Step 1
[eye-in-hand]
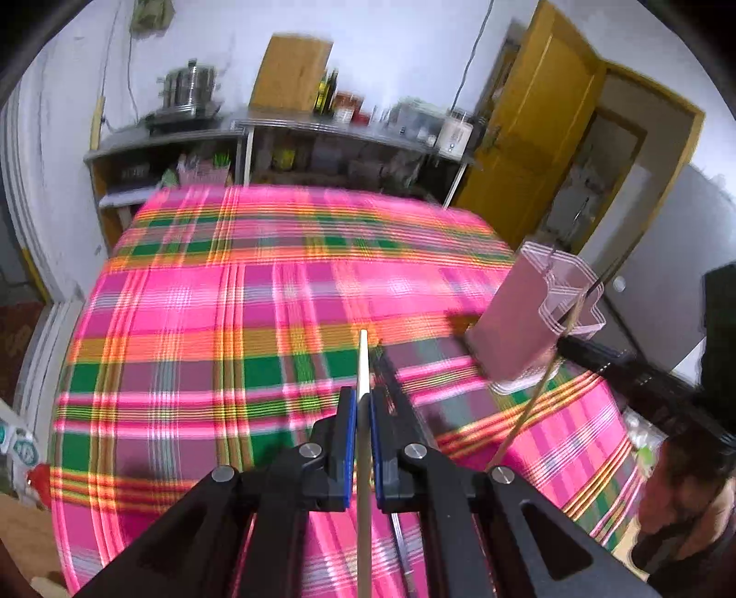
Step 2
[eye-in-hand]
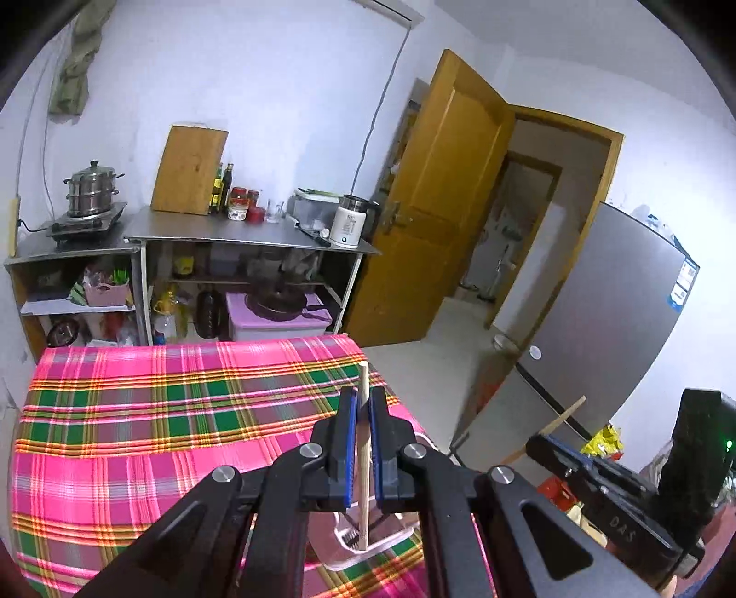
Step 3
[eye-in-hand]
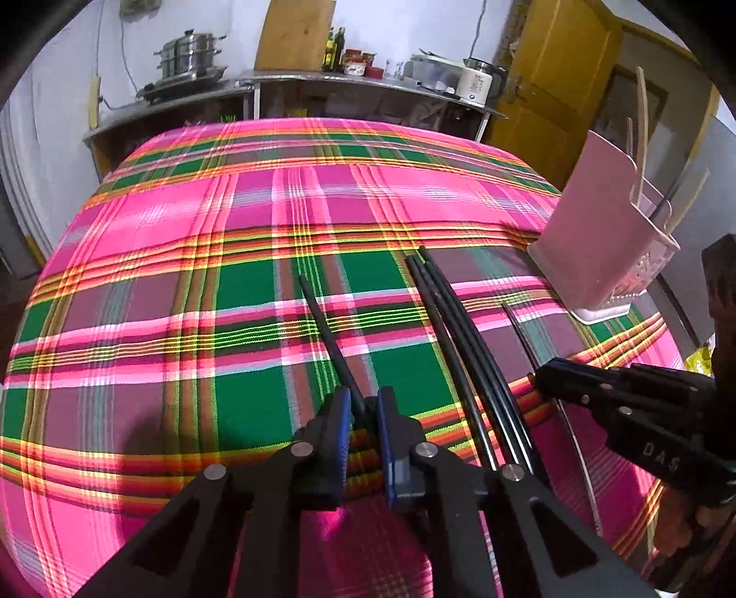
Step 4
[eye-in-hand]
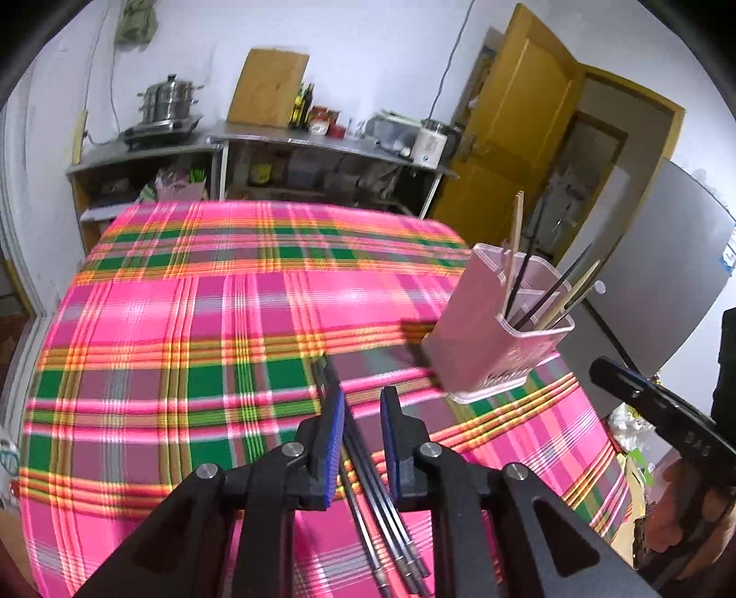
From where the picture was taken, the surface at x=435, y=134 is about 1.08 m away.
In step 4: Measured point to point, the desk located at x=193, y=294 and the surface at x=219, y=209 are 0.24 m apart.
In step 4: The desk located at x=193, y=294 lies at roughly 0.29 m from the camera.
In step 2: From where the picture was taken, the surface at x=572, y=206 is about 2.03 m away.
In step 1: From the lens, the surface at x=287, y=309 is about 0.30 m away.
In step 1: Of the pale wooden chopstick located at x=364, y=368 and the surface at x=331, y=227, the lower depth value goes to the pale wooden chopstick located at x=364, y=368.
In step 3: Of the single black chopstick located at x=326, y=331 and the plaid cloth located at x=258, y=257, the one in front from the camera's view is the single black chopstick.
